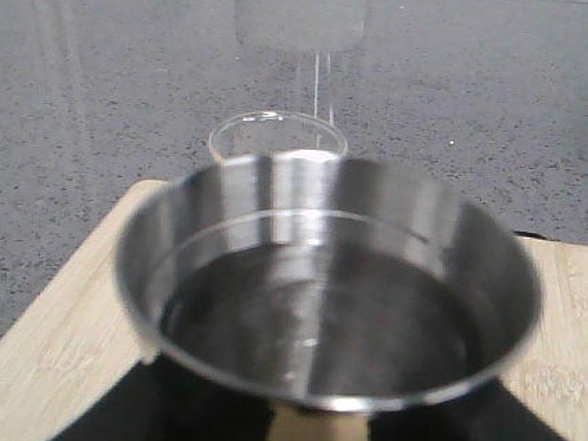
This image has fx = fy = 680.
Operator: Quick one: depth of point (133,121)? A rough figure will do.
Robot: 417 millimeters.
Operator: depth of point (142,275)
A rough figure will do.
Robot: 106 millimeters.
Operator: Check whether the distance from the camera to point (516,82) is below 300 millimeters.
Robot: No.
Operator: Give me the direct distance from point (38,157) to point (142,275). A rough figure will do.
Robot: 298 millimeters.
Operator: At what distance from the camera does point (27,318) appear? A rough figure will do.
Robot: 246 millimeters.
Operator: Which has the larger distance to the camera, point (271,427) or point (38,157)?
Robot: Point (38,157).
Operator: what depth is point (243,225) at
A rough figure will do.
Robot: 125 millimeters.
